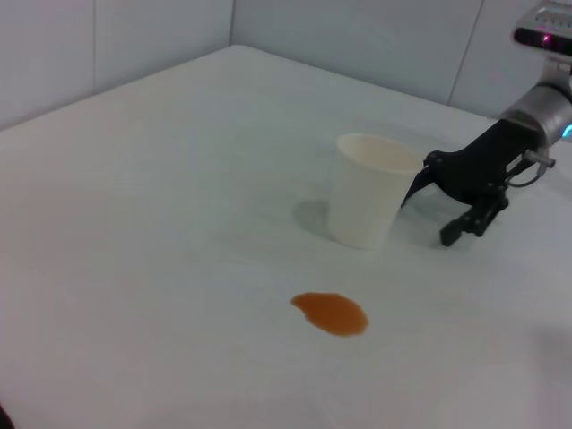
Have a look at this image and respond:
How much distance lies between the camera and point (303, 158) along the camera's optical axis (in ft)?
1.953

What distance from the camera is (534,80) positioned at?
2.703ft

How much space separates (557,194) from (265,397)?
0.495 meters

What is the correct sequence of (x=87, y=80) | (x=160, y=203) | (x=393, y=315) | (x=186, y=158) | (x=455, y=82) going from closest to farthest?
(x=393, y=315)
(x=160, y=203)
(x=186, y=158)
(x=87, y=80)
(x=455, y=82)

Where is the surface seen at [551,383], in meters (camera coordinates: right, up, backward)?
(0.177, -0.113, -0.369)

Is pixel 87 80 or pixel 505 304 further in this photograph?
pixel 87 80

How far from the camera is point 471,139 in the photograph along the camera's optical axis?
0.767 m

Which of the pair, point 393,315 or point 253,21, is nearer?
point 393,315

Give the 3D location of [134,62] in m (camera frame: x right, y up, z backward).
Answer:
(-0.190, 0.191, -0.686)

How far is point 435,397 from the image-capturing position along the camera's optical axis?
0.336 m

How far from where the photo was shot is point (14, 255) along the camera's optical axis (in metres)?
0.366

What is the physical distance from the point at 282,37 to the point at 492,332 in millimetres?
658

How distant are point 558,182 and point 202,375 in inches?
21.92

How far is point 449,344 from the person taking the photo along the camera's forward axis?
0.382 metres

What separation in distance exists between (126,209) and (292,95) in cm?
39.6

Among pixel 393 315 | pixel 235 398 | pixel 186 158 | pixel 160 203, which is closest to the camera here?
pixel 235 398

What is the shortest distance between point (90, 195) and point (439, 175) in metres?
0.303

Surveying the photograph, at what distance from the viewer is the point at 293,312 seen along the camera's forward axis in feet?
1.232

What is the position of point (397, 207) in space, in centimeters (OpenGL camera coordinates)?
(9.1, 0.6, -44.6)

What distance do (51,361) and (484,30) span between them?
2.470 ft

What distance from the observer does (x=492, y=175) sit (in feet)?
1.574

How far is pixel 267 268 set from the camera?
1.353 feet

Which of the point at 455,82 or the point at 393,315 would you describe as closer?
the point at 393,315
